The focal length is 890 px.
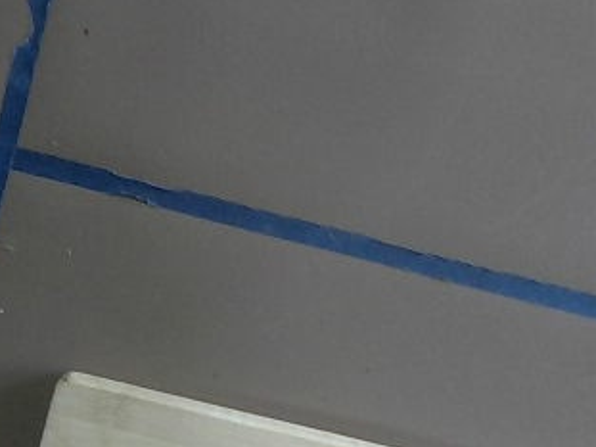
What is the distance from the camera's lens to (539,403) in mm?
385

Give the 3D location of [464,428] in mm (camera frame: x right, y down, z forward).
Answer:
(71, 88, 383)

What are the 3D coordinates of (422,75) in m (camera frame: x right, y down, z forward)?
(0.052, -0.062, 0.376)

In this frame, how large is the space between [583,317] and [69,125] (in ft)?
0.763

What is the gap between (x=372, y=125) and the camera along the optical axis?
0.375m

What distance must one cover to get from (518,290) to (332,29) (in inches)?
5.36

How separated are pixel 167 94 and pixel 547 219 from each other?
16.9 cm

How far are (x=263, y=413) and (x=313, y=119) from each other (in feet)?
0.413

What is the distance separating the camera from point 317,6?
371 millimetres

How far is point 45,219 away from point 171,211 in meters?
0.052

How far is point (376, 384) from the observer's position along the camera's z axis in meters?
0.379

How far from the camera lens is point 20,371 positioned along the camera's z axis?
365mm

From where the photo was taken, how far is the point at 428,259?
1.246ft

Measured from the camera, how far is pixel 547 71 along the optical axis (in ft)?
1.248

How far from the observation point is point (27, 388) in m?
0.366

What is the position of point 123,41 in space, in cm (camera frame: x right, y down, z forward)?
(-7.2, -7.5, 36.4)

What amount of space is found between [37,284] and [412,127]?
0.171m

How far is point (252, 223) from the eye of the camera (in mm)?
372
